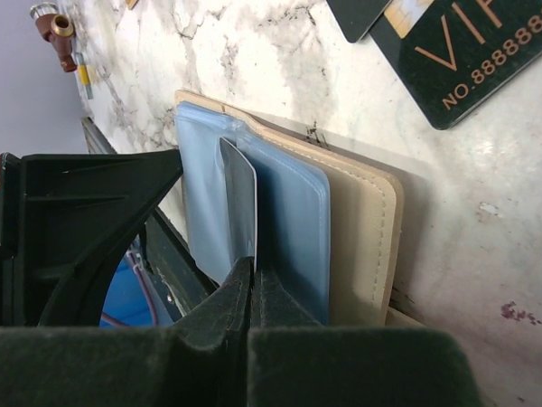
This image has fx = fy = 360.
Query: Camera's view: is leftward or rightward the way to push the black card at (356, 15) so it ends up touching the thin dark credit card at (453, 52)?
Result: Rightward.
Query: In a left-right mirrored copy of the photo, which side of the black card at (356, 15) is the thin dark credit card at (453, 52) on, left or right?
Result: Left.
